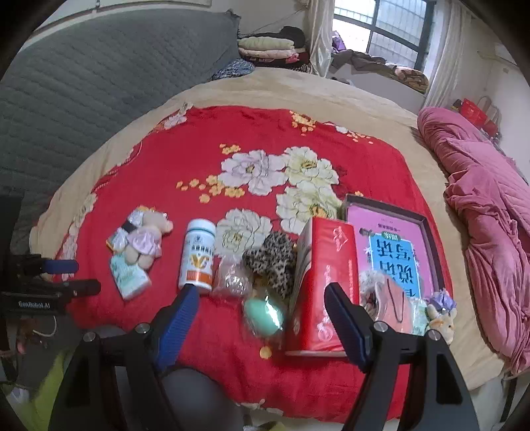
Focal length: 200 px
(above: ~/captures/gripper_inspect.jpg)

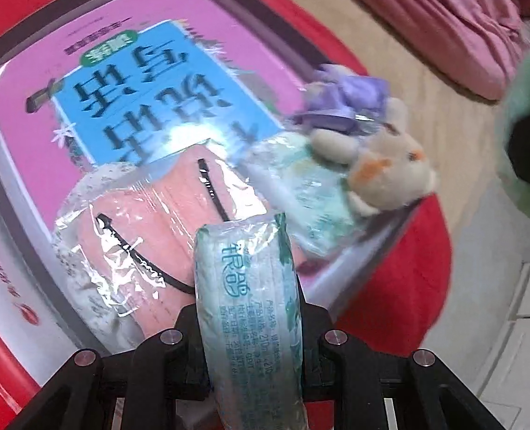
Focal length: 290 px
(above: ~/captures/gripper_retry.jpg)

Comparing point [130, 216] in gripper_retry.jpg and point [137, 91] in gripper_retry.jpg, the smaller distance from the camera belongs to point [130, 216] in gripper_retry.jpg.
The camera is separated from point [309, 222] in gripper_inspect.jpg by 27.2 centimeters.
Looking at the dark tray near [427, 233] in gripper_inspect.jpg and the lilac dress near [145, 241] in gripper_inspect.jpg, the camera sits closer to the lilac dress.
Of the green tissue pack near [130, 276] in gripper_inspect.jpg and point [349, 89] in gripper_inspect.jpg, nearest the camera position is the green tissue pack near [130, 276] in gripper_inspect.jpg.
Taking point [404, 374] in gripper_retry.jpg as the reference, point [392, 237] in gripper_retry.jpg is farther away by 10.4 centimeters.
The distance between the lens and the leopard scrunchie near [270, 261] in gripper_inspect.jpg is 27.3 centimeters.
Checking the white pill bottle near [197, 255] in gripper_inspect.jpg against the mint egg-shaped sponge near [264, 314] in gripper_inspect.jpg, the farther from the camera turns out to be the white pill bottle.
